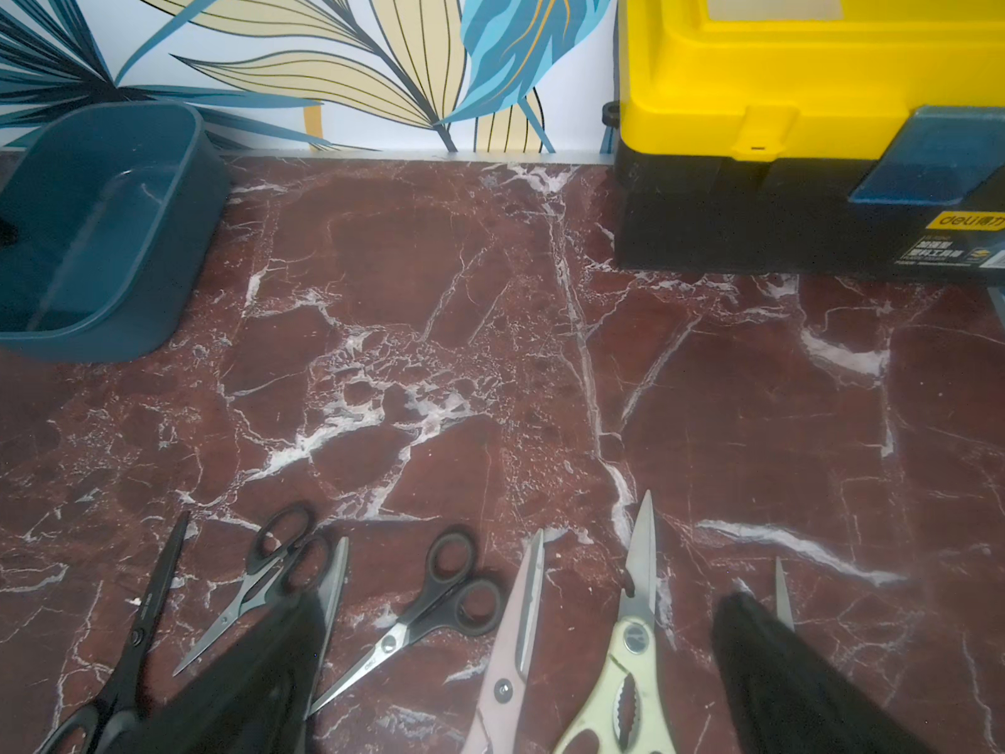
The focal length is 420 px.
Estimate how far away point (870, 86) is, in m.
0.223
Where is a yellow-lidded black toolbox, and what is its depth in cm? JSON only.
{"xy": [862, 137], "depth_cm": 23.5}
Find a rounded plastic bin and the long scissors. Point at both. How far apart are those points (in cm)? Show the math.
Rounded plastic bin: pixel (112, 197), depth ≈ 45.7 cm
Long scissors: pixel (439, 611), depth ≈ 27.6 cm
Offset in the image plane ≈ 50.1 cm
Depth offset = 45.7 - 27.6 = 18.1 cm
Total distance = sqrt(offset in the image plane^2 + depth offset^2) = sqrt(50.1^2 + 18.1^2) = 53.3 cm
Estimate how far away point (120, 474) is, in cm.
33.1
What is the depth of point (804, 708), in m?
0.067
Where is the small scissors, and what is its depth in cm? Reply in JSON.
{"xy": [255, 595], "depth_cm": 29.0}
